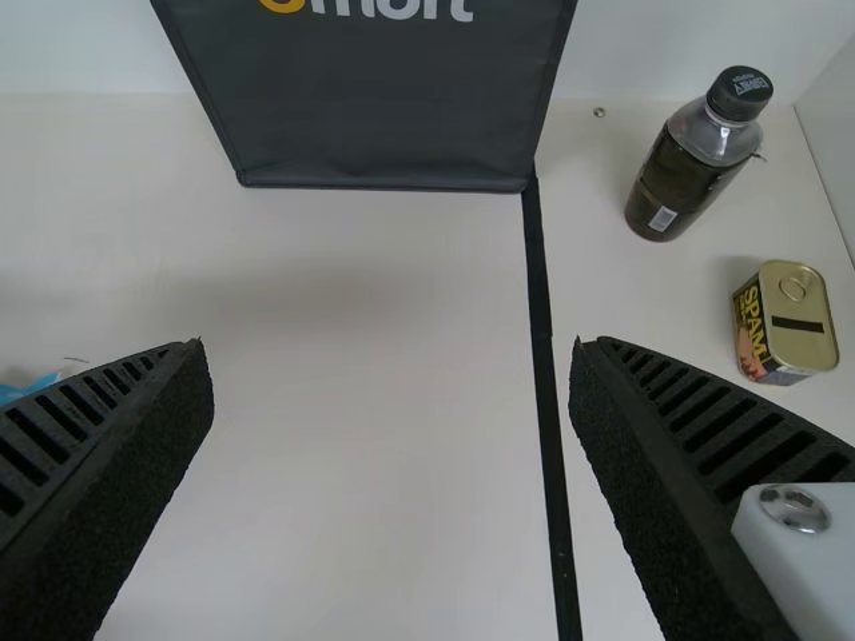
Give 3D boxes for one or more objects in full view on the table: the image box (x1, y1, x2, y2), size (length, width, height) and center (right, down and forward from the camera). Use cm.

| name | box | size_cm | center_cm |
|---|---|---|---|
| dark plastic bottle | [625, 67, 774, 242] | [6.5, 5.7, 16.2] | [22.6, -12.9, 45.2] |
| spam can | [732, 260, 839, 386] | [10.5, 6.2, 4.7] | [30.5, 0.7, 45.3] |

